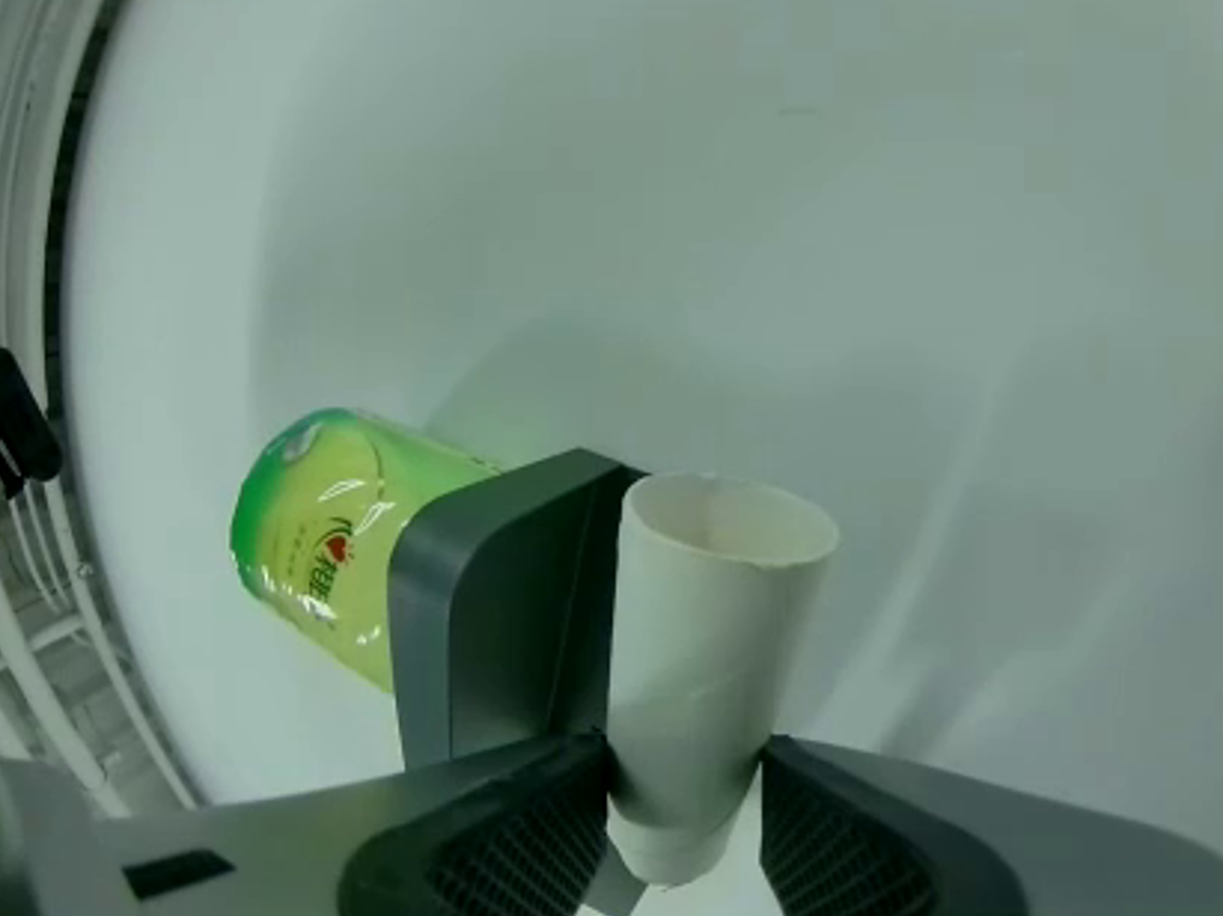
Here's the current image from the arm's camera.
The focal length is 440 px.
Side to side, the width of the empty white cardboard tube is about 0.035m.
